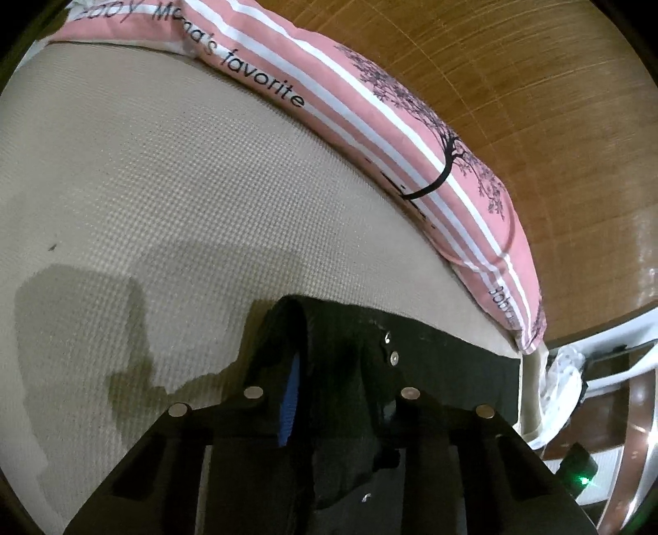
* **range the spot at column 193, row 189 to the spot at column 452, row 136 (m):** 0.238
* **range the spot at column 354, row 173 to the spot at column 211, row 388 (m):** 0.190
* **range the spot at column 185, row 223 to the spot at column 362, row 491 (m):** 0.196
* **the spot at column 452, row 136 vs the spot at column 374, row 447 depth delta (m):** 0.067
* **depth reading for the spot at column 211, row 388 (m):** 0.098
